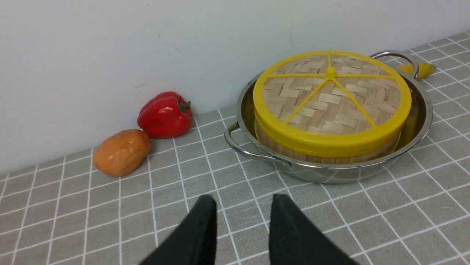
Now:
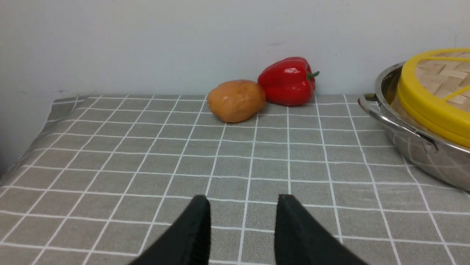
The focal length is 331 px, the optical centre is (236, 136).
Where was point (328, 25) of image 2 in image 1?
[184, 58]
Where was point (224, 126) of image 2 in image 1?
[119, 181]
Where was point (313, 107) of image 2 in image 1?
[196, 132]
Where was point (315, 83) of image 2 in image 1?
[191, 108]
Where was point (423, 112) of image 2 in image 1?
[275, 134]
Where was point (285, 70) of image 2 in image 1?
[159, 111]
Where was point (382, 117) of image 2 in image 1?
[243, 151]
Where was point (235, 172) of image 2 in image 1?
[142, 229]
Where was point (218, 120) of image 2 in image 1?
[111, 176]
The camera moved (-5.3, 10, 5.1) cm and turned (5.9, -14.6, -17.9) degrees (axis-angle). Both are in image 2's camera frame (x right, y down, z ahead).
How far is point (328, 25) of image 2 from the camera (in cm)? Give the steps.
Same point in image 1: (184, 58)
Lens distortion: small
Without the rotation = (184, 58) rotated by (-5.9, 14.6, 17.9) degrees = (289, 94)
Parallax in y = 94 − 25 = 69 px
Pixels from centre = 94 − 136 = -42 px
Depth = (focal length × move down − pixels from centre × move ahead) ÷ parallax = (331 × 10 − (-42) × 5.1) ÷ 69 = (3310 − (-214.2)) ÷ 69 = 3524.2 ÷ 69 = 51.1 cm
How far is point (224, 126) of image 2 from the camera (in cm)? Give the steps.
Same point in image 1: (119, 181)
Lens distortion: small
Without the rotation = (119, 181) rotated by (-5.9, 14.6, 17.9) degrees = (193, 188)
Parallax in y = 188 − 126 = 62 px
Pixels from centre = 188 − 136 = 52 px
Depth = (focal length × move down − pixels from centre × move ahead) ÷ parallax = (331 × 10 − 52 × 5.1) ÷ 62 = (3310 − 265.2) ÷ 62 = 3044.8 ÷ 62 = 49.1 cm
